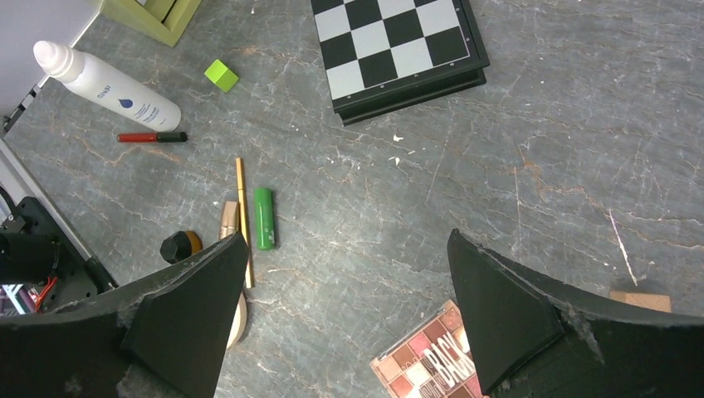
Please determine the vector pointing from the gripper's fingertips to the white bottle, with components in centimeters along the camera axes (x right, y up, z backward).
-26.0, 14.3, -19.0
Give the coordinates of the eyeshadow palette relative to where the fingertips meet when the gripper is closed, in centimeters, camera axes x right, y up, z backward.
7.0, -14.0, -18.3
